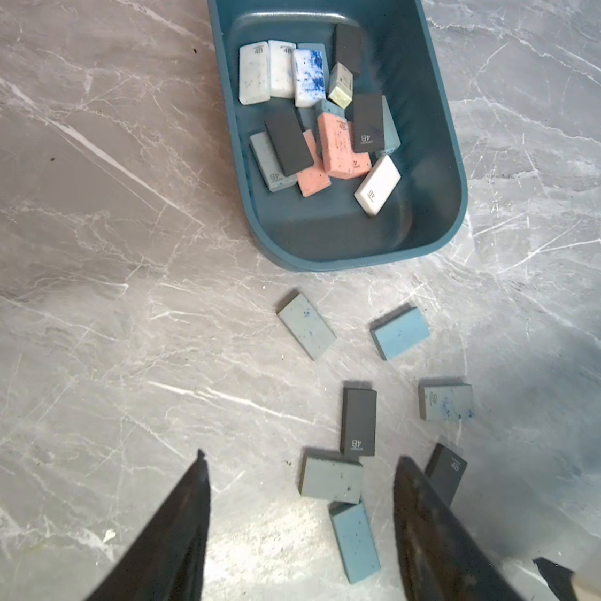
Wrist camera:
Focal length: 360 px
gripper axis vs the light blue eraser at pixel (300, 316): inside 1 inch? Yes or no? no
Determine the axial distance between the fingertips and the light blue eraser at pixel (300, 316). Reply in plain English. The gripper's remaining advance to be level with the light blue eraser at pixel (300, 316) is 6.7 inches.
What left-right shift would put the TCP in line with the white eraser at pixel (382, 178)? Reply in plain English. In the left-right direction, the white eraser at pixel (382, 178) is displaced from the claw by 2.6 inches right.
how far do I still have to push forward to be even with the white eraser at pixel (382, 178)
Reply in plain English. Along where the gripper points, the separation between its tips and the white eraser at pixel (382, 178) is 9.5 inches.
Where is the white eraser at pixel (382, 178) vertically relative to where my hand is pointing, in the wrist camera image? Reply in plain English. Looking through the wrist camera, the vertical separation between the gripper's forward line and the white eraser at pixel (382, 178) is 0.7 inches up.
